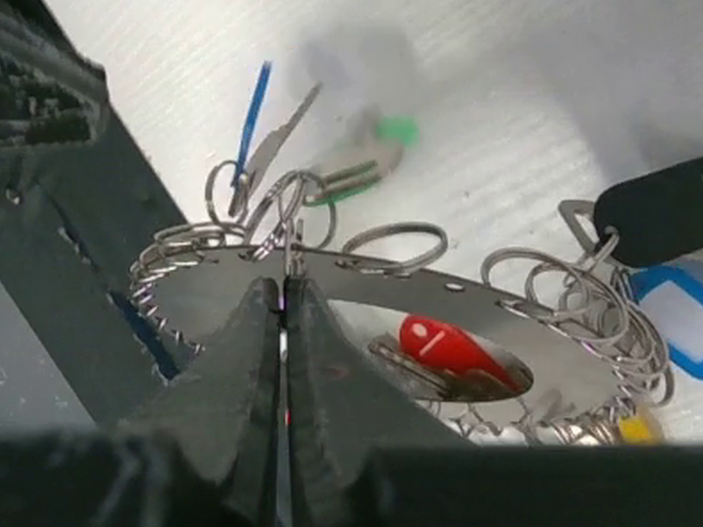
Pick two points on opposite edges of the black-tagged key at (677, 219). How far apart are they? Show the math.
True span ≈ 2.2 cm
Opposite edges: (661, 171), (688, 252)
Apparent span = √((688 − 661)² + (252 − 171)²) = 85 px
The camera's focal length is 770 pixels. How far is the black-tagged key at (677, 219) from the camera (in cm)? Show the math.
Depth = focal length × true span / apparent span = 770 × 2.2 / 85 = 19.9 cm
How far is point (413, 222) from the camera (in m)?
0.251
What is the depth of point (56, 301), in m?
0.358
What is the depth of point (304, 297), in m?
0.128
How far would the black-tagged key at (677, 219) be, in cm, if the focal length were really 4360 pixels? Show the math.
Depth = focal length × true span / apparent span = 4360 × 2.2 / 85 = 112.8 cm
